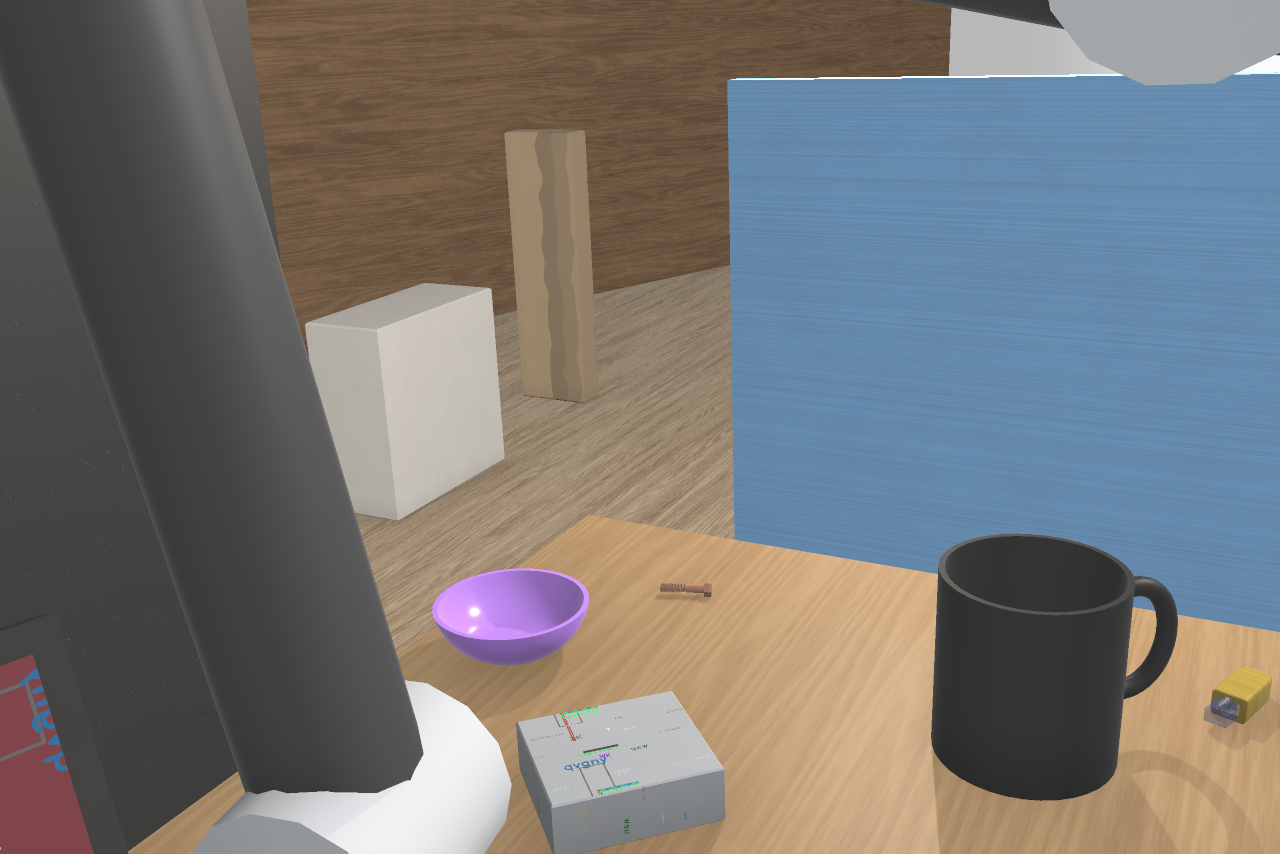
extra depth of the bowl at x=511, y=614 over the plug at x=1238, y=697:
5.2 in.
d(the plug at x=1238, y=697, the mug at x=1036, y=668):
5.8 in.
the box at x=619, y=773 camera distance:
21.8 in.
